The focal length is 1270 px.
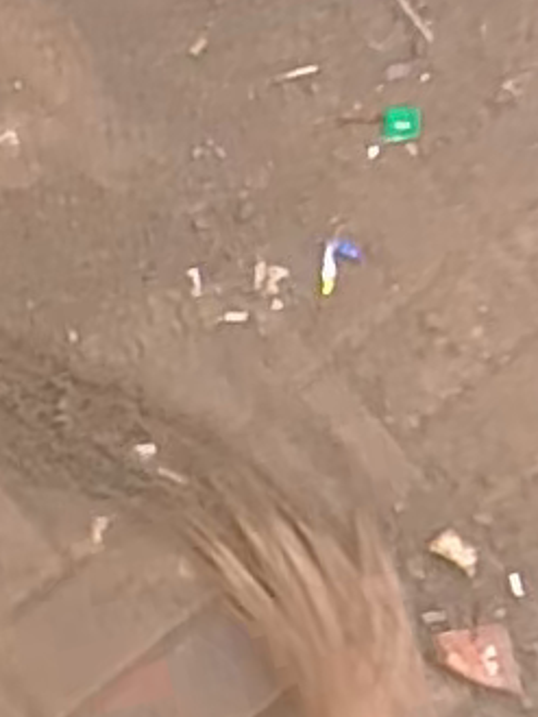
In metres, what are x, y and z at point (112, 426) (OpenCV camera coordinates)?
(-0.152, 0.065, 1.228)

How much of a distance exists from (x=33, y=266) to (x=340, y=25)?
1.452 feet

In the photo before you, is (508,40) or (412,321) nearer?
(412,321)

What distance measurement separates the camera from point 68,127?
1.37 meters

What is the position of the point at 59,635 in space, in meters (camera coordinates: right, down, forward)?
(-0.194, 0.256, 1.185)

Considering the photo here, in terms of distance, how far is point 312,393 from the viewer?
1261 mm

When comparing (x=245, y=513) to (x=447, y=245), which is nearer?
(x=245, y=513)

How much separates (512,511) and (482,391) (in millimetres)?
124

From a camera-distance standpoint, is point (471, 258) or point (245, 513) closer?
point (245, 513)

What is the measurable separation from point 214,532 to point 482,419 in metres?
0.29

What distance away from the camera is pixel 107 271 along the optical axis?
130.1 centimetres

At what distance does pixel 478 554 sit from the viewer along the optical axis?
1206 mm

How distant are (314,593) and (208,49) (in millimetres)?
620

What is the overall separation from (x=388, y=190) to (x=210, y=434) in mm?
329

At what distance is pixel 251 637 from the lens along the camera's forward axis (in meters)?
1.16

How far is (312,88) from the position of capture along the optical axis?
4.551 ft

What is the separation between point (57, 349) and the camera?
4.150 feet

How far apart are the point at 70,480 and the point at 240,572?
18.6cm

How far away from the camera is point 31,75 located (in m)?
1.39

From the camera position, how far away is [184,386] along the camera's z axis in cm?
125.0

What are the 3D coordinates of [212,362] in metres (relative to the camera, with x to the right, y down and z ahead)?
(-0.057, 0.004, 1.264)
